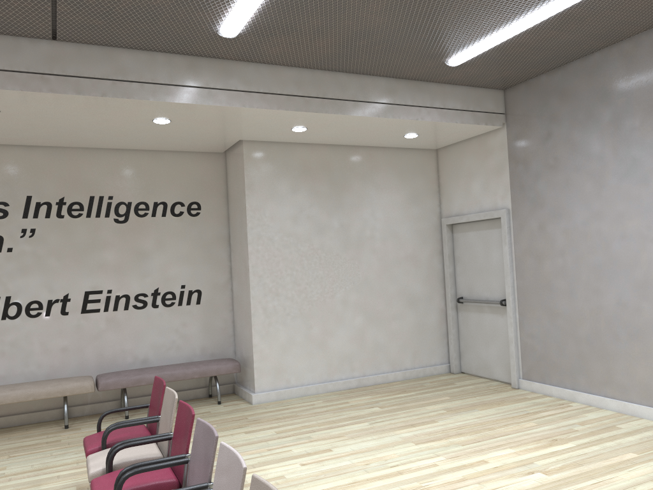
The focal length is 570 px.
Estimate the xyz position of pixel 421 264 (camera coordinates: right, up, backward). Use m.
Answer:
(1.47, -0.29, -8.75)

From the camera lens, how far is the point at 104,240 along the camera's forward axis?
758cm

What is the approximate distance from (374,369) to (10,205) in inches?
211

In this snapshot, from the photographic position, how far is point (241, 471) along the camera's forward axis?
8.61 ft

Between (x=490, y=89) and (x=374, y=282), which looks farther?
(x=374, y=282)

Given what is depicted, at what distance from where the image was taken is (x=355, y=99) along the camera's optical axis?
6616mm

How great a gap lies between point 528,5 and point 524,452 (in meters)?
4.01

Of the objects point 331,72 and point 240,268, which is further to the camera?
point 240,268

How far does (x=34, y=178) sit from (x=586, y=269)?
22.6ft

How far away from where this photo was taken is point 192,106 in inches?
232

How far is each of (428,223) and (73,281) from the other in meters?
5.17

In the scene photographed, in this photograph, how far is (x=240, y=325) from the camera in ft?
26.2

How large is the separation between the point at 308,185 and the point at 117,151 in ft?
8.69

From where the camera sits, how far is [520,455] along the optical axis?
505 centimetres

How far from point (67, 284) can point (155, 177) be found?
1836mm

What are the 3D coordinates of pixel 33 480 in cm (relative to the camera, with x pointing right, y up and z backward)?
(-263, -210, -507)

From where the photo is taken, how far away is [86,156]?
7537 millimetres

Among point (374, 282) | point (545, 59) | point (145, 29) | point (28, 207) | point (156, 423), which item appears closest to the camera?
point (156, 423)

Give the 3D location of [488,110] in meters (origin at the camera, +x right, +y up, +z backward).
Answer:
(2.14, 1.78, -7.48)

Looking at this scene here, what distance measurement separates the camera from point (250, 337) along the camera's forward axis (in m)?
7.58

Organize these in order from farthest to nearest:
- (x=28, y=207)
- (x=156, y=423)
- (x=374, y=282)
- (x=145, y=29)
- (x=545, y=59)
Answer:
(x=374, y=282)
(x=28, y=207)
(x=545, y=59)
(x=145, y=29)
(x=156, y=423)

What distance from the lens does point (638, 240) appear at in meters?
5.94
